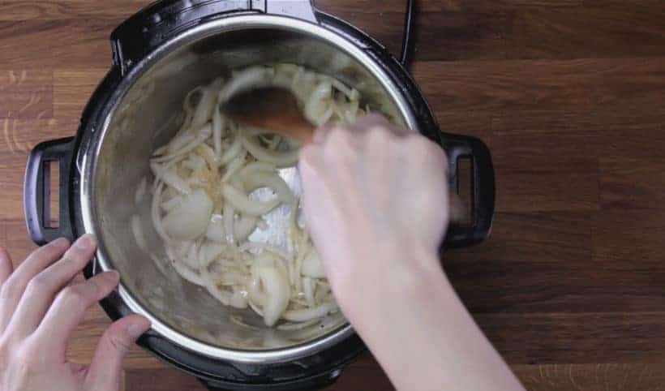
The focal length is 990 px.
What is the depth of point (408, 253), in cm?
51.7
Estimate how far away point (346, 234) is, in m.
0.521
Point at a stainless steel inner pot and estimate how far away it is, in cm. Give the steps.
Pixel: (156, 126)
Endpoints: (161, 333), (251, 15)
Size in pixels = sqrt((251 - 161)^2 + (333 - 15)^2) = 330 px
Physical size ≈ 22.3 cm
Depth = focal length * physical size / size in pixels = 990 * 22.3 / 330 = 66.9 cm
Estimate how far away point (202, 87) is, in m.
0.728
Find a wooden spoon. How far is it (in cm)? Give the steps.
Pixel: (289, 123)
Endpoints: (231, 96), (465, 211)
Size in pixels = sqrt((465 - 231)^2 + (211 - 96)^2) = 261 px
Physical size ≈ 18.7 cm
Depth = focal length * physical size / size in pixels = 990 * 18.7 / 261 = 70.9 cm
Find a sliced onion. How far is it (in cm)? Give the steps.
Pixel: (273, 293)
Endpoints: (272, 267), (274, 324)
Size in pixels = sqrt((274 - 272)^2 + (324 - 267)^2) = 57 px
Physical size ≈ 4.1 cm
Depth = focal length * physical size / size in pixels = 990 * 4.1 / 57 = 71.2 cm
